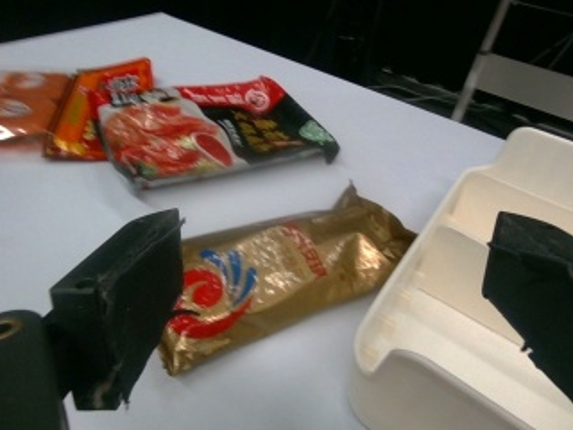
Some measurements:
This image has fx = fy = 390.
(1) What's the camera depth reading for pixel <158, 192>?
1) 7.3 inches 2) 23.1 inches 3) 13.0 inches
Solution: 3
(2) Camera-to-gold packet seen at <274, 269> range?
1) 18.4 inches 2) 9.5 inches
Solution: 2
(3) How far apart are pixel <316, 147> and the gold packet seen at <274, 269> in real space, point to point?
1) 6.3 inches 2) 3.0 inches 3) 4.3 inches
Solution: 1
